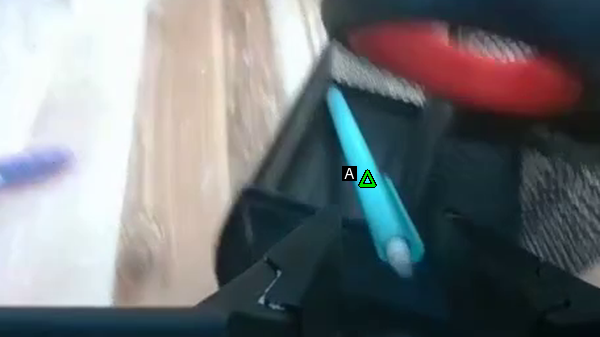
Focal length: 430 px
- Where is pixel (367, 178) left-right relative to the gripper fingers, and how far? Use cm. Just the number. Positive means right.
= -0.5
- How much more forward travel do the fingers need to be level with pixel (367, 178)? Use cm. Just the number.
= 2.8
